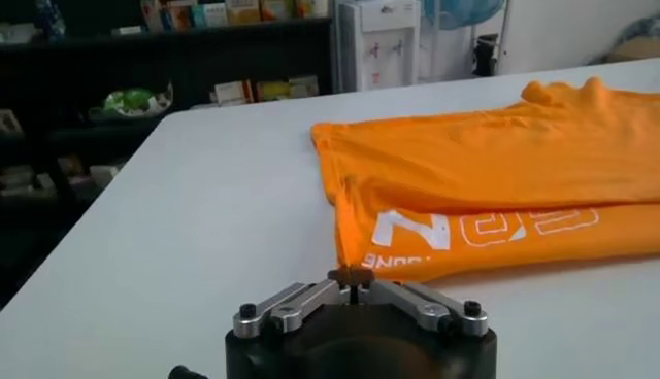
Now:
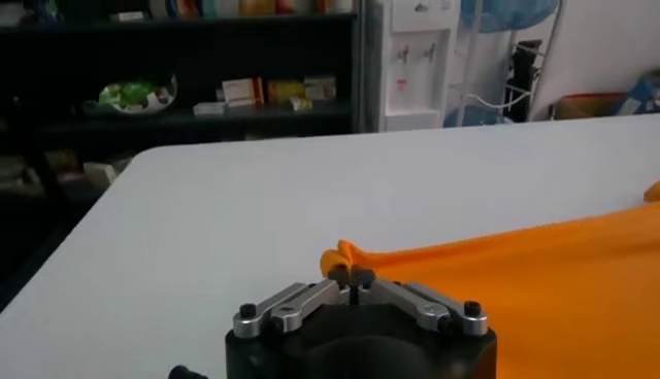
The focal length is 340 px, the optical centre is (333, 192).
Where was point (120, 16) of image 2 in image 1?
[120, 31]
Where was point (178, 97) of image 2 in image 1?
[175, 101]
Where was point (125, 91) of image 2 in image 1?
[127, 97]
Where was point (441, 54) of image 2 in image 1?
[408, 48]
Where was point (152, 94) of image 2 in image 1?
[152, 98]
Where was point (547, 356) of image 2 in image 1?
[426, 177]
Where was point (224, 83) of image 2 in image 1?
[216, 87]
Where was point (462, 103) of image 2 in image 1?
hidden
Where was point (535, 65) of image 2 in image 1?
[494, 56]
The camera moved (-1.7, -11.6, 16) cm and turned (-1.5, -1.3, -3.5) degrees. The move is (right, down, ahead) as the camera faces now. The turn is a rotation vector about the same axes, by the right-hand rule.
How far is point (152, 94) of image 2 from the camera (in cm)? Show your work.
Match in image 1: (152, 98)
Lens distortion: small
Without the rotation = (152, 98) rotated by (1.5, 1.3, 3.5) degrees = (167, 79)
Disparity in x = 167 - 152 = 15 px
Pixels from centre = 167 - 333 = -166 px
Depth = (focal length * move right - pixels from centre * move ahead) / disparity = (340 * (-1.7) - (-166) * 16) / 15 = (-578 - (-2656)) / 15 = 2078 / 15 = 138.5 cm
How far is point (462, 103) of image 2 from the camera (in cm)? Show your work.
Match in image 1: hidden, so can't triangulate
Depth by eye ~ 156.2 cm
